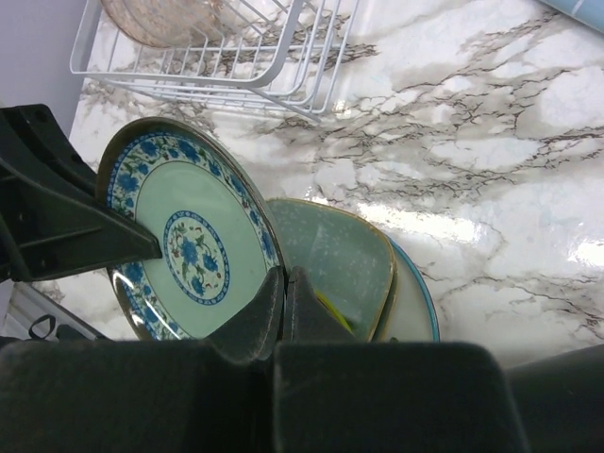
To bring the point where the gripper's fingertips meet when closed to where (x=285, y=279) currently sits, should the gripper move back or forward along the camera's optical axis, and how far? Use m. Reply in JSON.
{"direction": "back", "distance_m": 0.019}

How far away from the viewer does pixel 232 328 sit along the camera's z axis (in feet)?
0.28

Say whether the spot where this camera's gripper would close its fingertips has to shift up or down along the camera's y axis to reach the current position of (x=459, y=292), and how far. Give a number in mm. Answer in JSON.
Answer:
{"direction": "down", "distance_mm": 27}

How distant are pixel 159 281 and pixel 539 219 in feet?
0.84

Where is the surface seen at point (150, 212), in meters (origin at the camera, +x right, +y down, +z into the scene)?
(-0.088, -0.009, 0.211)

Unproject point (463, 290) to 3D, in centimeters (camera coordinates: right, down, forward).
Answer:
(11.7, 4.6, 27.2)

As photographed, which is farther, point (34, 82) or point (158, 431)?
point (34, 82)

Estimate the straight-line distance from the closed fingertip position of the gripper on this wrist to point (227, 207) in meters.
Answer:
0.05

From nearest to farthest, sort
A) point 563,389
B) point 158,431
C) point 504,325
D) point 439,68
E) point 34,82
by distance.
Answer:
1. point 158,431
2. point 563,389
3. point 504,325
4. point 439,68
5. point 34,82

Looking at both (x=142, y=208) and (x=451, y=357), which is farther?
(x=142, y=208)

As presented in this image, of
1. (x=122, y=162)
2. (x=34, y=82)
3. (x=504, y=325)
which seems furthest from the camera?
(x=34, y=82)

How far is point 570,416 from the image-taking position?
15.8 centimetres

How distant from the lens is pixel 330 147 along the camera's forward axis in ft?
1.15

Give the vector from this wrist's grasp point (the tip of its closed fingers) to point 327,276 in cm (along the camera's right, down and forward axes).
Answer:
(2.3, 1.6, 13.2)

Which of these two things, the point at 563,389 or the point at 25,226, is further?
the point at 25,226

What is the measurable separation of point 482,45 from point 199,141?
250 millimetres

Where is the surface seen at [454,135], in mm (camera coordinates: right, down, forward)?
(119, -74, 292)

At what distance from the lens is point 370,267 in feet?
0.83

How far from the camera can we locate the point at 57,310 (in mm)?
572

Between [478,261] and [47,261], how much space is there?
0.939 ft

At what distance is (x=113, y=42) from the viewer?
600 millimetres

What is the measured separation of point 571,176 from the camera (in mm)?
247

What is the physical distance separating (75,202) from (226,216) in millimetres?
97

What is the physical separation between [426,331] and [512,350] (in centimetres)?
5.8

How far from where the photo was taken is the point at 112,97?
1.891 ft

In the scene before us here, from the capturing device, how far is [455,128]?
292mm
